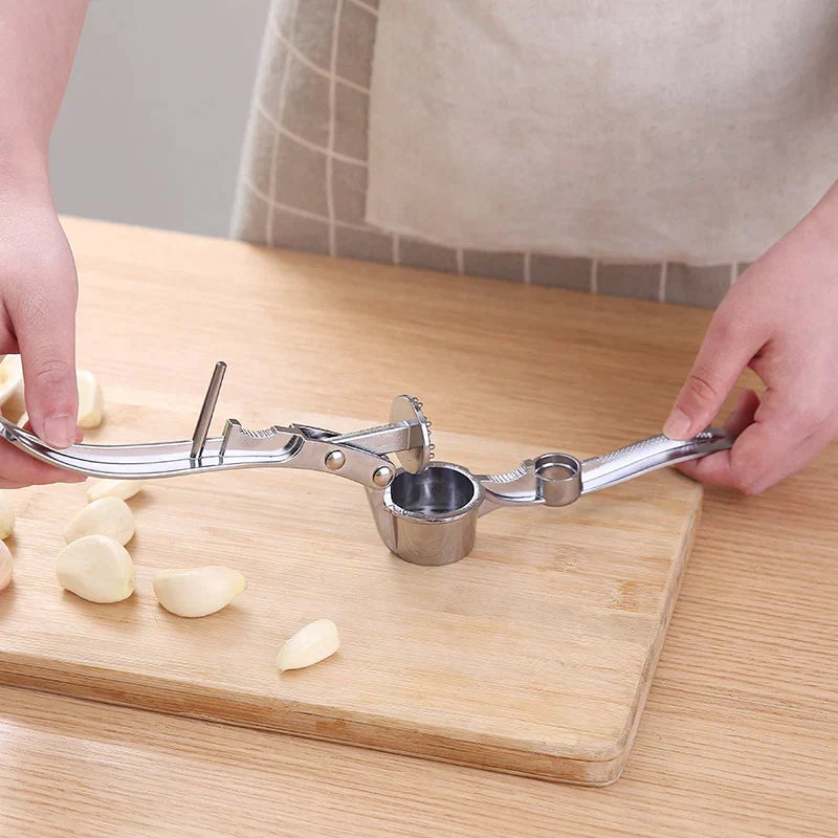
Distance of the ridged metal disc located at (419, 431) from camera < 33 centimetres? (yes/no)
no
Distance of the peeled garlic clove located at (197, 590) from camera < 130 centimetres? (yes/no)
yes
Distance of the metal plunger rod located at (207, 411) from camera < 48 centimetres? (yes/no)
no
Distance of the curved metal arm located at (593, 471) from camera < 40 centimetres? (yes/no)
no
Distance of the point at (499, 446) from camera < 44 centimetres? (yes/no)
no
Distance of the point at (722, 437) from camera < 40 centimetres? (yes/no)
no
